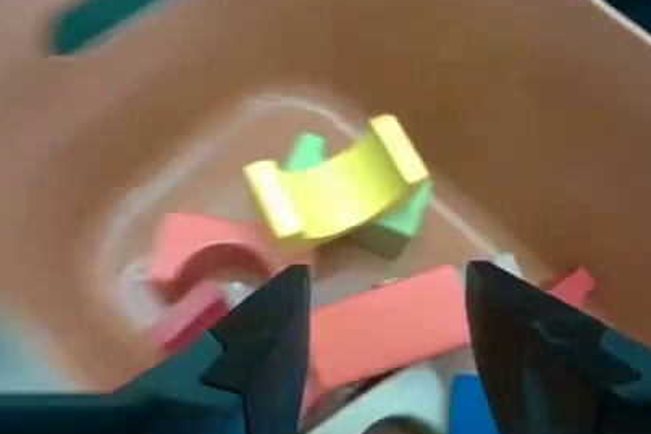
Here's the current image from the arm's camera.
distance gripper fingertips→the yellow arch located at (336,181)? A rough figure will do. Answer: Estimated at 82 mm.
